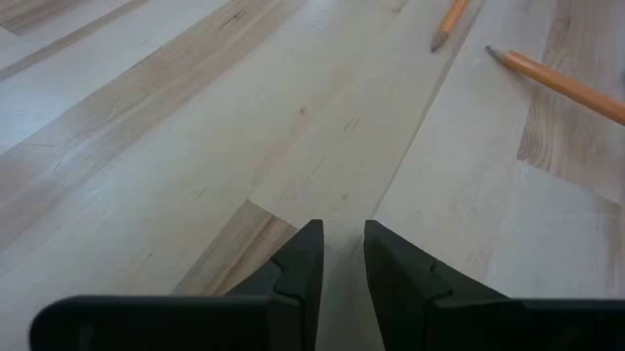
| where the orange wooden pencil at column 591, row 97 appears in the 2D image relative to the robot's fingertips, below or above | above |
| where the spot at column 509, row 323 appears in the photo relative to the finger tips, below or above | below |
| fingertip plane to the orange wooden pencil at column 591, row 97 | 2.1 in |
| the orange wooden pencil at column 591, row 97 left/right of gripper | right |
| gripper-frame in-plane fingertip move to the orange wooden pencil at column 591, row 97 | right 4.6 in and up 1.5 in |
